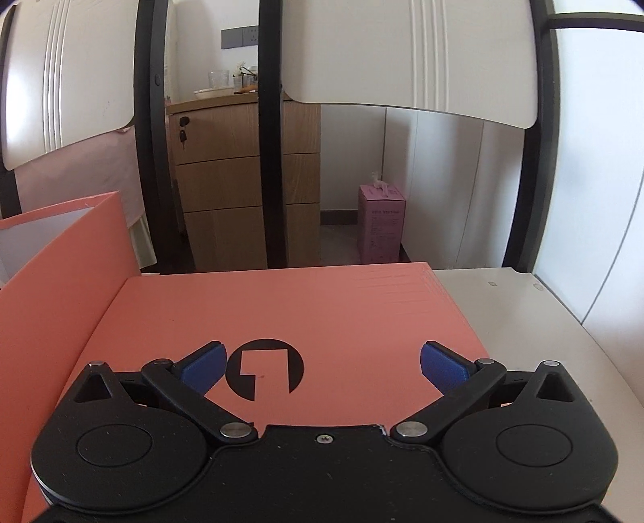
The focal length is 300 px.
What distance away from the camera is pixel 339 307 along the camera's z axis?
22.2 cm

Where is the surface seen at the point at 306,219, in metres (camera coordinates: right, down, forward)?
(-0.059, -0.147, 0.826)

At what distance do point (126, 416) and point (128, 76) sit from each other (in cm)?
32.8

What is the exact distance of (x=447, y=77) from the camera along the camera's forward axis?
0.236 metres

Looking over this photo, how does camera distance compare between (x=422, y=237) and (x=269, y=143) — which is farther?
(x=422, y=237)

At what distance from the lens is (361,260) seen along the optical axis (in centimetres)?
103.7

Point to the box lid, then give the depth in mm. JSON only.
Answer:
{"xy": [322, 310], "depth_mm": 219}

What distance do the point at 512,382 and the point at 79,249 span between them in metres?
0.278

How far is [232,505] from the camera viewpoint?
0.111ft

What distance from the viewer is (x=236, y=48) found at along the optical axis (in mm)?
846

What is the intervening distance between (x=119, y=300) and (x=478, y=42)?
0.440m

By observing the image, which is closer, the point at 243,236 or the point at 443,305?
the point at 443,305

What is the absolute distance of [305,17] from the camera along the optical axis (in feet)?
0.670

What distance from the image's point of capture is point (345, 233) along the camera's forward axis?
122.8 centimetres

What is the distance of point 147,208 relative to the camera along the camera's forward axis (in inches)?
10.89

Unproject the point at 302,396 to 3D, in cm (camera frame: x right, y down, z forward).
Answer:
(-1.4, 6.9, 15.6)

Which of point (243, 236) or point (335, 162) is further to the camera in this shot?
point (335, 162)

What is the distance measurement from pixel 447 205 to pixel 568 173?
0.380m
